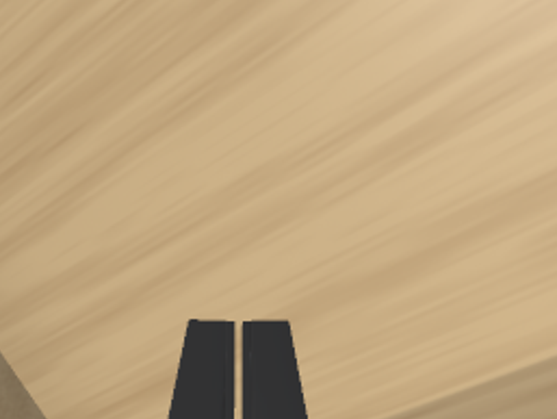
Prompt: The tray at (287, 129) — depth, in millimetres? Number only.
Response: 196

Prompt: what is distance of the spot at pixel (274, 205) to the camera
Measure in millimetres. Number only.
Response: 205

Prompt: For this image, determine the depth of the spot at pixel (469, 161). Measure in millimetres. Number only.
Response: 184

